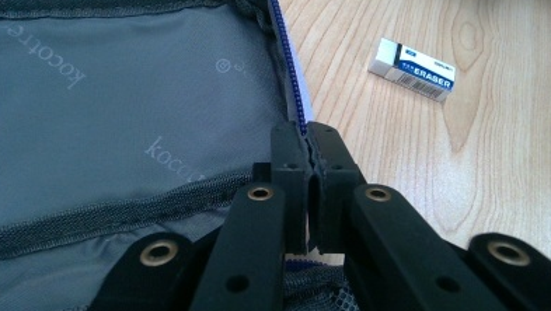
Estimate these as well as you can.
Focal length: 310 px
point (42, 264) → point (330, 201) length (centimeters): 9.1
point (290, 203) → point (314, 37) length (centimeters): 11.5
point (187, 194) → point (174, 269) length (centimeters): 5.7
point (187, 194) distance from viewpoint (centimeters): 11.1
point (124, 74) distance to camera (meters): 0.124
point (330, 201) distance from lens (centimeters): 8.1
